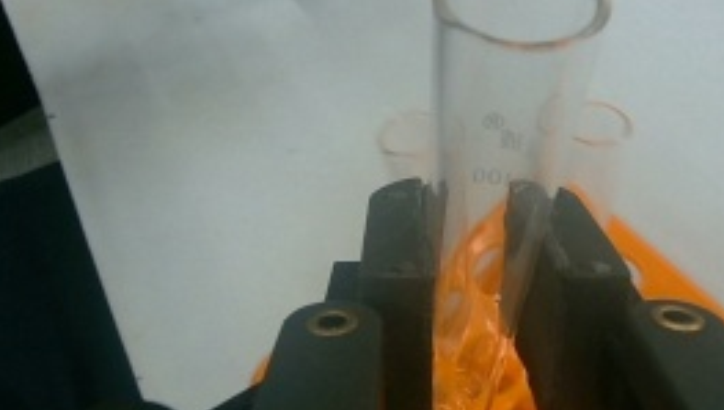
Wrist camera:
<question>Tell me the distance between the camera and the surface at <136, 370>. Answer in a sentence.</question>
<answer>The surface at <136, 370> appears at a camera distance of 24.8 centimeters.</answer>
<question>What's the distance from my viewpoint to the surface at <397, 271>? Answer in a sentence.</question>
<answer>Measured from the camera, the surface at <397, 271> is 7.9 centimeters away.</answer>
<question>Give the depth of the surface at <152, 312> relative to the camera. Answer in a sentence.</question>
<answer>From the viewpoint of this photo, the surface at <152, 312> is 26.4 centimeters away.</answer>
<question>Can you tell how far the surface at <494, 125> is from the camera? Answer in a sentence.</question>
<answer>The surface at <494, 125> is at a depth of 6.7 centimeters.</answer>
